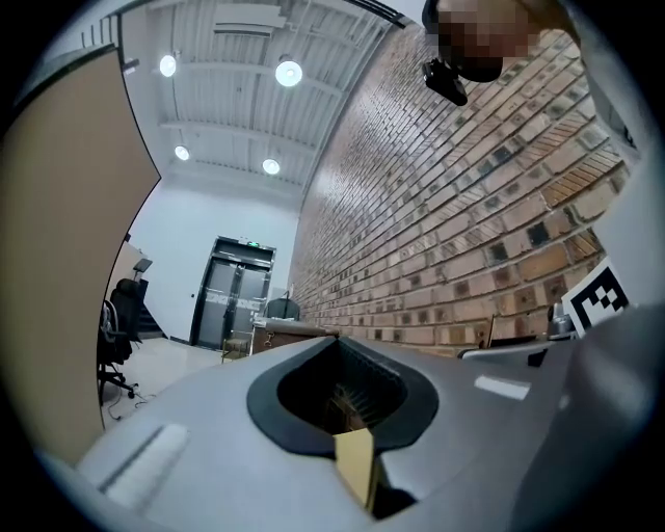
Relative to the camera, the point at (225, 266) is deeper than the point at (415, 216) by 324 centimeters.
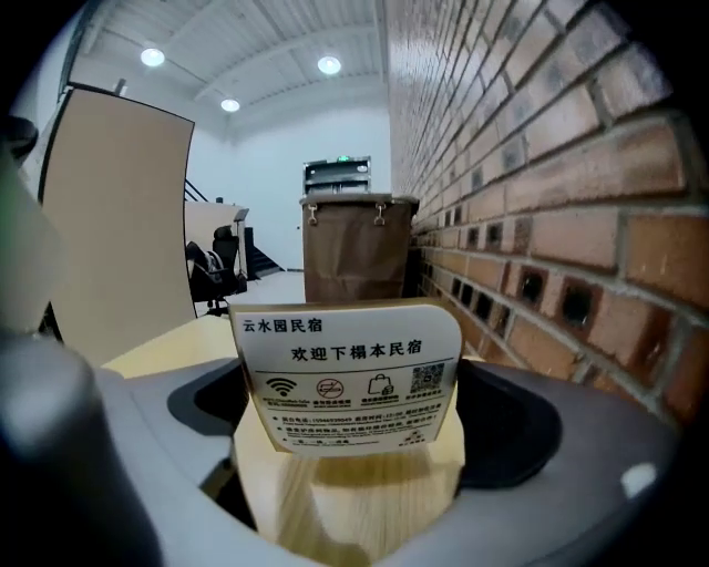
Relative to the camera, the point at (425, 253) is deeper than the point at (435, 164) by 18 centimeters.
